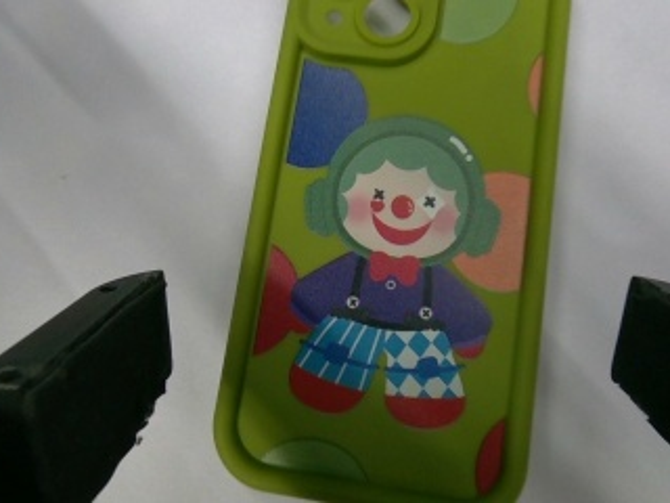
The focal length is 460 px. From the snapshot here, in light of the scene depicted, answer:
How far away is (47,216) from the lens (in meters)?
0.14

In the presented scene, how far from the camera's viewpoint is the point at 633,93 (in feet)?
0.41

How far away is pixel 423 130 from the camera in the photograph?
4.60 inches

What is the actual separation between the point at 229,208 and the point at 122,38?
0.07 meters

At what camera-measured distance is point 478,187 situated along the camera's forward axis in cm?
11.3

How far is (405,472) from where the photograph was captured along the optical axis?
0.347ft

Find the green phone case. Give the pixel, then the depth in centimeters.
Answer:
(394, 260), 11.3 centimeters

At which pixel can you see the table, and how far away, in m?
(59,137), 0.139 m

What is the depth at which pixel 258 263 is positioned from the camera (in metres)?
0.12

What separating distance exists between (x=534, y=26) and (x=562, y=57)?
0.01 m

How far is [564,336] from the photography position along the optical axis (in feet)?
0.39

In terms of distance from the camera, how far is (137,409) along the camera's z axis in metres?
0.07

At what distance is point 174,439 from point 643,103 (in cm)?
15.9

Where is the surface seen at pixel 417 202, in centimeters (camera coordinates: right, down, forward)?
(2.1, -1.2, 11.4)

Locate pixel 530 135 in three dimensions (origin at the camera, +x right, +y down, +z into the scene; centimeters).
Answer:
(5.0, -2.9, 11.4)

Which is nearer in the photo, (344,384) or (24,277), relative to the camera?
(344,384)

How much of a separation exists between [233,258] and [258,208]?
19 mm

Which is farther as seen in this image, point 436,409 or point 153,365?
point 436,409

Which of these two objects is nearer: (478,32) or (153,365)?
(153,365)
